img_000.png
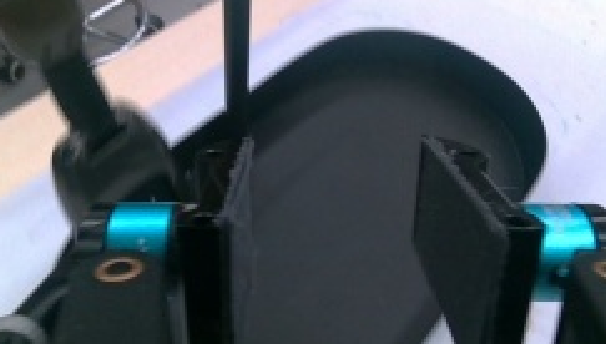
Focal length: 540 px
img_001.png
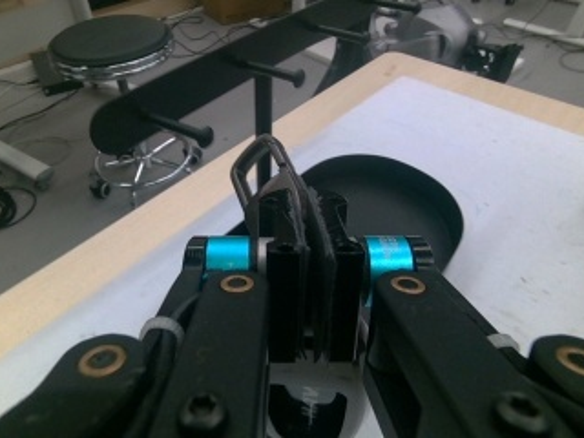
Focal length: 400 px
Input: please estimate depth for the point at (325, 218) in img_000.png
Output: 291 mm
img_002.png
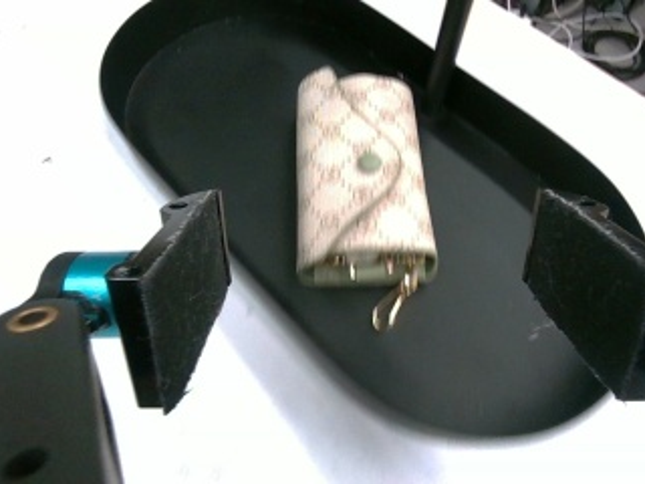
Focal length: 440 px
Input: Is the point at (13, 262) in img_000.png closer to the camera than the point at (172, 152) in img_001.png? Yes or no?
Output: yes
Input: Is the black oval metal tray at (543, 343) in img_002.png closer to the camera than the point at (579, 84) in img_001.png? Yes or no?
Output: yes
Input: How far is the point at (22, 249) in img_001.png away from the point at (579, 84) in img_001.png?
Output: 2759 mm
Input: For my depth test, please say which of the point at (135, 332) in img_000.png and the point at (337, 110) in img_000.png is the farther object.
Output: the point at (337, 110) in img_000.png
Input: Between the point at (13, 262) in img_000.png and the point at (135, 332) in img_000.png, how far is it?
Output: 235 mm
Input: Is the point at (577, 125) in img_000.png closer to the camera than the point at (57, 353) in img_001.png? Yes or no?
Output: no
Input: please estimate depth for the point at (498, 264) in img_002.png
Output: 202 mm
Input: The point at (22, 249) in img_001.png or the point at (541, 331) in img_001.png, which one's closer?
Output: the point at (541, 331) in img_001.png
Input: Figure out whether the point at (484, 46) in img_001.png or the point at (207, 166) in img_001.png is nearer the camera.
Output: the point at (207, 166) in img_001.png
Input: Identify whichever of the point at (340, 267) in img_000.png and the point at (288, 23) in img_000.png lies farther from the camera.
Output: the point at (288, 23) in img_000.png
